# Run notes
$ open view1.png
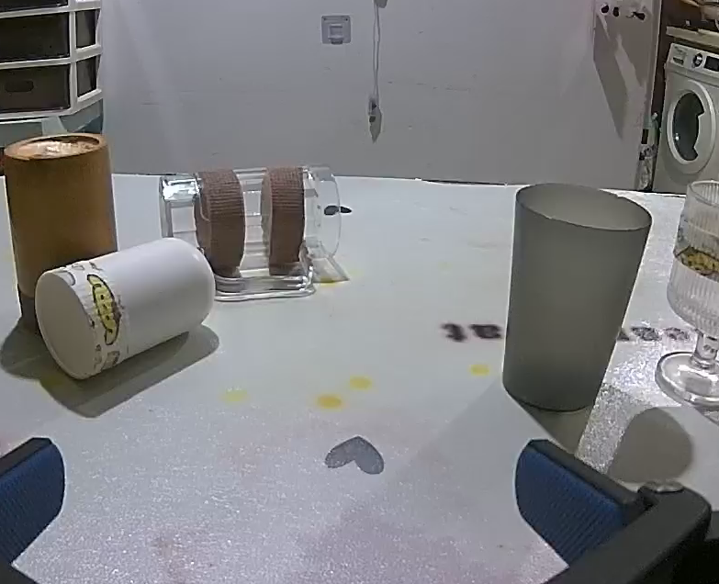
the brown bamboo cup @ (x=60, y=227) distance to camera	39 centimetres
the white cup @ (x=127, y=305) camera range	36 centimetres
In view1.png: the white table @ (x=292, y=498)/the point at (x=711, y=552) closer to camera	the point at (x=711, y=552)
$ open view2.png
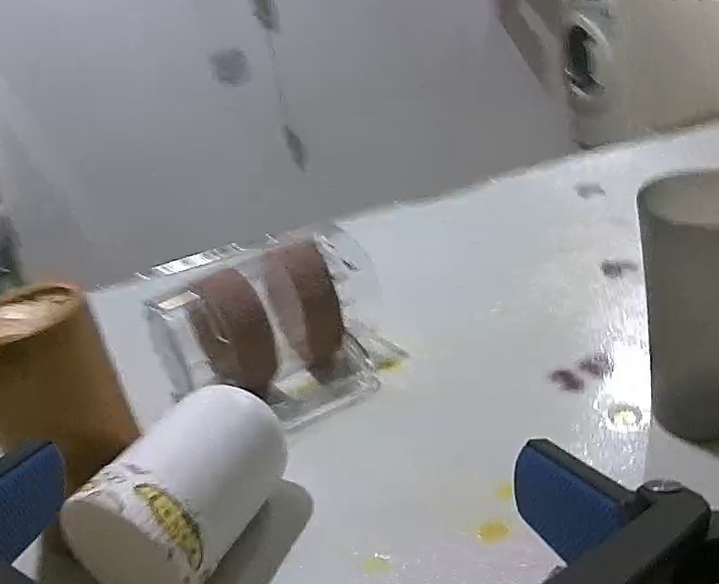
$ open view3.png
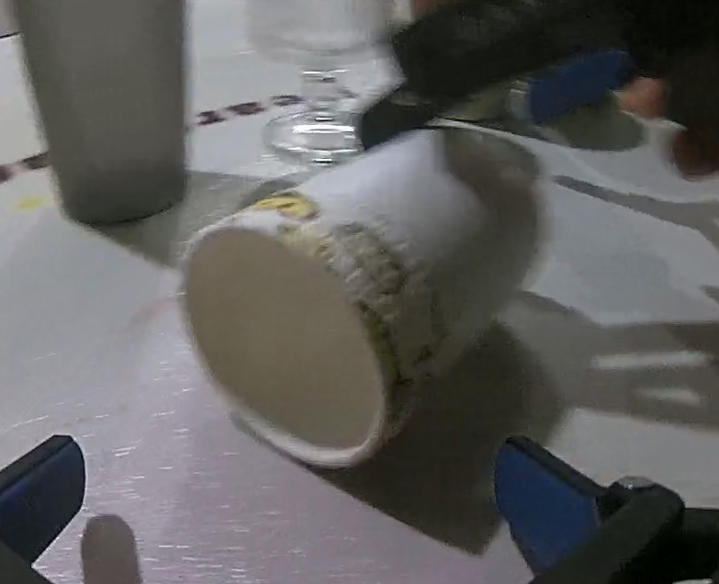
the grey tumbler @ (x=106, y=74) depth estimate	23 centimetres
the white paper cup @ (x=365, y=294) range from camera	13 centimetres
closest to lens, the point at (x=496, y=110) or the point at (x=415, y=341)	the point at (x=415, y=341)
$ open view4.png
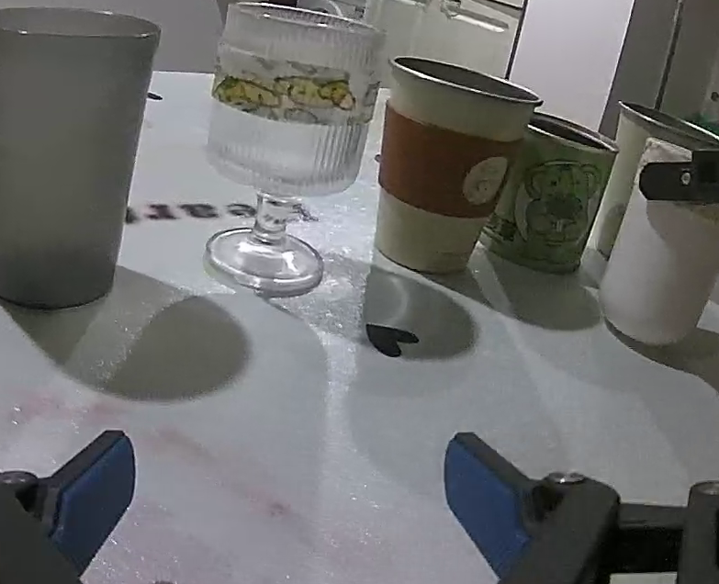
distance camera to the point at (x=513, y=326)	34 centimetres
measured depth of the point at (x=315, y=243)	37 centimetres
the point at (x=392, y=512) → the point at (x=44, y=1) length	118 centimetres
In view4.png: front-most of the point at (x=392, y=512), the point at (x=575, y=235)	the point at (x=392, y=512)
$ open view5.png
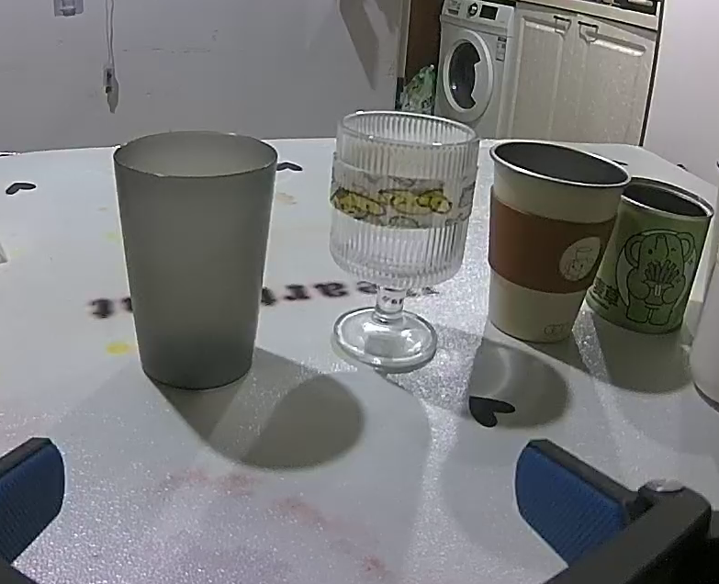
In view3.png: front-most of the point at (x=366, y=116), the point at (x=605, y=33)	the point at (x=605, y=33)
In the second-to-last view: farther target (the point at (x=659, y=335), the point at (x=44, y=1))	the point at (x=44, y=1)
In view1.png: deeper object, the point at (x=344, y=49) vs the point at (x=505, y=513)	the point at (x=344, y=49)
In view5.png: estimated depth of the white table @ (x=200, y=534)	25 centimetres
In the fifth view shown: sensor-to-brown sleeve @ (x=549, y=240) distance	36 centimetres
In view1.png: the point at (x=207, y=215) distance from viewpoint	48 centimetres
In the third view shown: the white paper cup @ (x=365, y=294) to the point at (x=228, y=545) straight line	7 centimetres
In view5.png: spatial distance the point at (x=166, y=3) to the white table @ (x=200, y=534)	115 centimetres
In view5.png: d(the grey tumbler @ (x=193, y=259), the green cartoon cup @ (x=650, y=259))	28 centimetres
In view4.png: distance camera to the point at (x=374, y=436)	24 centimetres
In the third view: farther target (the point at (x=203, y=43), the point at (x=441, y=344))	the point at (x=203, y=43)
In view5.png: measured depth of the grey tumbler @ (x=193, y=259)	29 centimetres
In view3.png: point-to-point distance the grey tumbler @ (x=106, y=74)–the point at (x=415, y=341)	16 centimetres
